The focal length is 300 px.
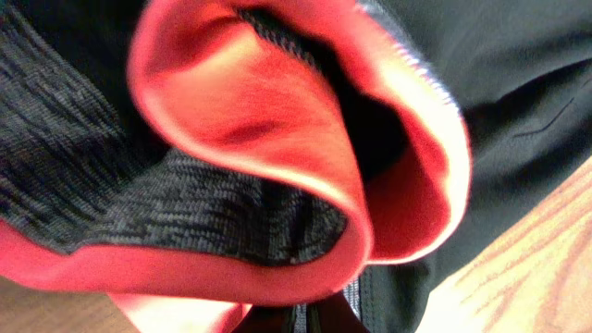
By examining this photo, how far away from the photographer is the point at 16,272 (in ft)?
0.227

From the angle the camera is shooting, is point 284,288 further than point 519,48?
No

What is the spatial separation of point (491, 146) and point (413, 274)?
0.222 ft

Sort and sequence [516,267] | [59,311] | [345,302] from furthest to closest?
[516,267] > [59,311] > [345,302]

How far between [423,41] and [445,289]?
11.5 cm

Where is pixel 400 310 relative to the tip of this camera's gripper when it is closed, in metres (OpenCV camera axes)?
(0.048, 0.032, 0.041)

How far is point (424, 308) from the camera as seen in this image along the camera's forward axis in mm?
140

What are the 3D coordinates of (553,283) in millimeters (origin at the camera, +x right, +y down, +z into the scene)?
(141, 64, 164)

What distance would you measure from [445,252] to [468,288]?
2.7 centimetres

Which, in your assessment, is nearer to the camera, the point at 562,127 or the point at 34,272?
the point at 34,272

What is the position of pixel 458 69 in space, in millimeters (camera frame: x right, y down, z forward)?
(69, -42, 129)

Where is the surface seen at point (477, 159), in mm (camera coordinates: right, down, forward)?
(81, -3, 134)

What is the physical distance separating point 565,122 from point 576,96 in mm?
13

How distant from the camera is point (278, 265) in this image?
7.4cm

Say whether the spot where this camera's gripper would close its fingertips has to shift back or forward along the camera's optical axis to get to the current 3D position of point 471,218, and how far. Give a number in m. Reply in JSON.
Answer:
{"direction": "forward", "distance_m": 0.046}

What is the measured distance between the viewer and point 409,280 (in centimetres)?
13.6

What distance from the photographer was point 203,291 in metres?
0.065

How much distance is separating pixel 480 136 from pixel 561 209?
7.7cm

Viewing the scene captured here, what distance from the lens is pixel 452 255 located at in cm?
14.3

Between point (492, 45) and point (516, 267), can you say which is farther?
point (516, 267)

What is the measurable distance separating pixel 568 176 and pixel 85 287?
20.4 cm

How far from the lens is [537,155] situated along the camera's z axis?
0.147 meters

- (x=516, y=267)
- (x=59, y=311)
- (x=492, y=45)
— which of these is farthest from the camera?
(x=516, y=267)

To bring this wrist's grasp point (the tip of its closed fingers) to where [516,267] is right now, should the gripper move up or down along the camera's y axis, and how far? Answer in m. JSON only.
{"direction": "down", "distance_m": 0.019}

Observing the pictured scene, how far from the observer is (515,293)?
0.158m

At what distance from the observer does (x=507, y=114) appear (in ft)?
0.447

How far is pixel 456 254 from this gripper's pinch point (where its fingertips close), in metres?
0.091
